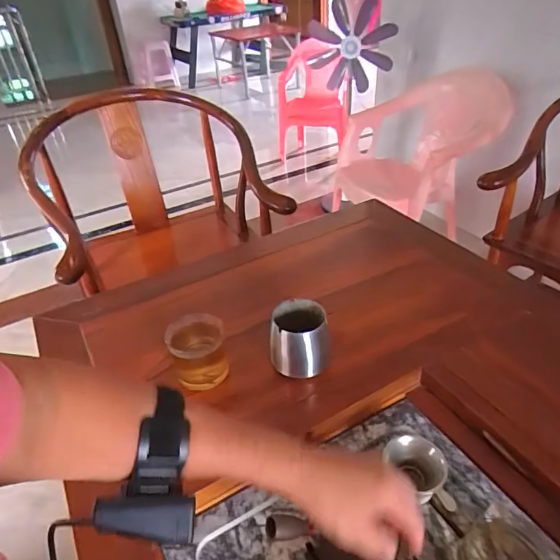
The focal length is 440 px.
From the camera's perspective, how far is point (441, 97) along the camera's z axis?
1.709 m

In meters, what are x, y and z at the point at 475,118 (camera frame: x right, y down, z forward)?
(0.709, -0.586, 1.618)

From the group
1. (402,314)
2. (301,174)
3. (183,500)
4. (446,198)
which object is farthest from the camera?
(301,174)

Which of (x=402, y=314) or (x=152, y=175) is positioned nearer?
(x=402, y=314)

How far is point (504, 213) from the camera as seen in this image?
127.4 centimetres

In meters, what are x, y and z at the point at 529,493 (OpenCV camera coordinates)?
(0.293, 0.251, 0.523)

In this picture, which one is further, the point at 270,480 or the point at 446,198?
the point at 446,198

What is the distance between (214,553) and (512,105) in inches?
62.35

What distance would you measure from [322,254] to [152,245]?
776 millimetres

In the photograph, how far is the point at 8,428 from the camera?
0.773 ft

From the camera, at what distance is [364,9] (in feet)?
5.548

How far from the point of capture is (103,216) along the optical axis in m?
2.460

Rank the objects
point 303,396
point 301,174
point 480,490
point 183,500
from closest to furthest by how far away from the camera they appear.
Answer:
point 183,500 → point 480,490 → point 303,396 → point 301,174

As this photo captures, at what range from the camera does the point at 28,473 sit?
0.301 m

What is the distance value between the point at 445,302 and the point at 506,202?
683 millimetres

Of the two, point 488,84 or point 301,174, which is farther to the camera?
point 301,174

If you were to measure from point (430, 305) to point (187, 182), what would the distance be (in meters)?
2.307

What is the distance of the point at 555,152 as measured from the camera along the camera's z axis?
4.960ft

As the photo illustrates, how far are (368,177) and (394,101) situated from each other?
1.077 ft

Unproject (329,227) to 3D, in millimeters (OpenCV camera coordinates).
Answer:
(107, -114, 971)

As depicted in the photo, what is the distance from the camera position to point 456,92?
165.0 centimetres

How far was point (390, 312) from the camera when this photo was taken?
73.2 cm

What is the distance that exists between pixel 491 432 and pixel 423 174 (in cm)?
134.5
